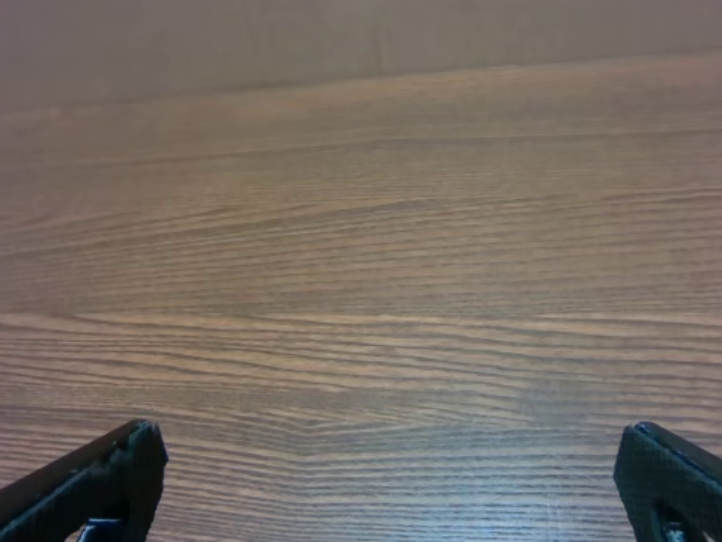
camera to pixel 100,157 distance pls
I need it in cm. About 54 centimeters
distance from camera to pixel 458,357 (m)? About 0.27 meters
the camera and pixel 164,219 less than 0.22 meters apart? No
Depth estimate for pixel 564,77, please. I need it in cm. About 49 centimeters
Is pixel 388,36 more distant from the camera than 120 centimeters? No
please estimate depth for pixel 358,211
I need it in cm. About 38 centimeters
